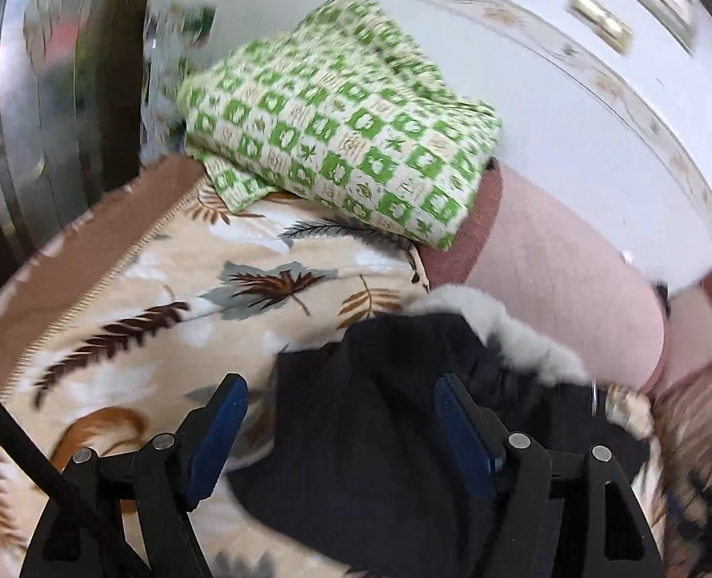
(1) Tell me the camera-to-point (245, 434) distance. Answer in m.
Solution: Somewhere near 0.265 m.
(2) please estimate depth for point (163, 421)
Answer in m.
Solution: 0.227 m.
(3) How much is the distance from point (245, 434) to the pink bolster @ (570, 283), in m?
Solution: Straight line: 0.584 m.
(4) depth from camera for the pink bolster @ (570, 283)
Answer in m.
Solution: Its depth is about 0.490 m.
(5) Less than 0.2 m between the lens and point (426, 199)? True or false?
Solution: False
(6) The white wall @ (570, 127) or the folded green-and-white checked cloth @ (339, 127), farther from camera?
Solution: I think the white wall.
